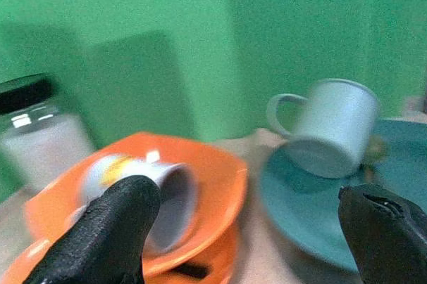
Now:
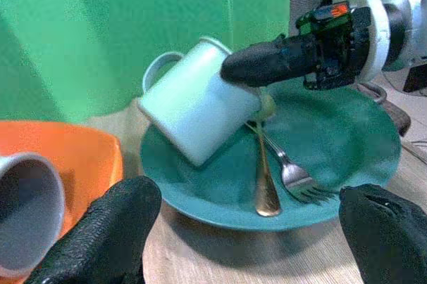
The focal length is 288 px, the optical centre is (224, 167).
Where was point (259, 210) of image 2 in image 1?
hidden
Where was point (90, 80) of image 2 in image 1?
[225, 109]
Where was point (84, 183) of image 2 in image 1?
[209, 193]
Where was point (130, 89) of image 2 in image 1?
[255, 120]
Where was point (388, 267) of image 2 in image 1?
on the gripper
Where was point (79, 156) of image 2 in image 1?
[209, 171]
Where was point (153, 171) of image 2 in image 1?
[266, 195]
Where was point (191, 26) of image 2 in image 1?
[321, 69]
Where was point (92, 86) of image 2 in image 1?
[226, 114]
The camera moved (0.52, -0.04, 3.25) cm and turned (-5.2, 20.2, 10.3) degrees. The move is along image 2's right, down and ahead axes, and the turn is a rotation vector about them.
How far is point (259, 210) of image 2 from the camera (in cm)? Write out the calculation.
Same point in image 1: hidden, so can't triangulate
Estimated depth ≈ 21.2 cm
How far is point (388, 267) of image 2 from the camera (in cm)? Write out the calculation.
Same point in image 1: it moves with the camera, so can't triangulate
Estimated depth ≈ 7.3 cm
